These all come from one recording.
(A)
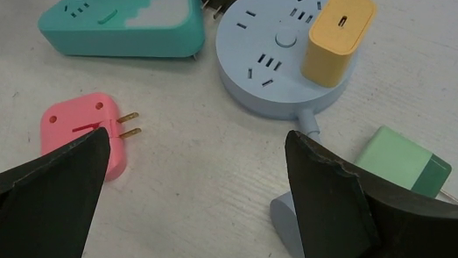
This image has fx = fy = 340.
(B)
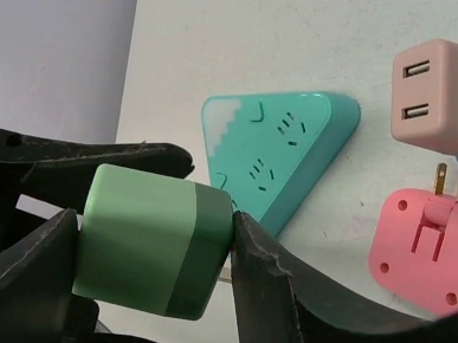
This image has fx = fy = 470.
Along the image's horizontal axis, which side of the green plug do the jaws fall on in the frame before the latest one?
left

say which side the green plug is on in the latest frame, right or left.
left

